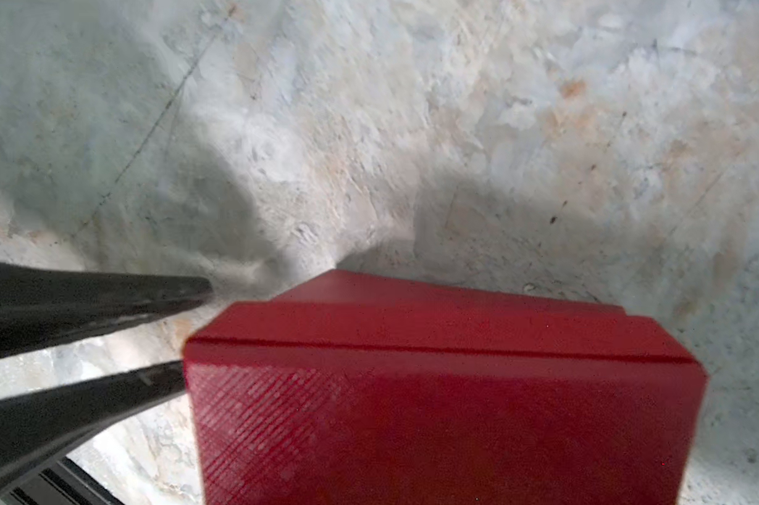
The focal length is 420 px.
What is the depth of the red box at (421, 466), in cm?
7.3
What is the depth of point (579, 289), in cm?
10.4
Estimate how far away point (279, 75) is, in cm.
11.1
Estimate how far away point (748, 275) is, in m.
0.093
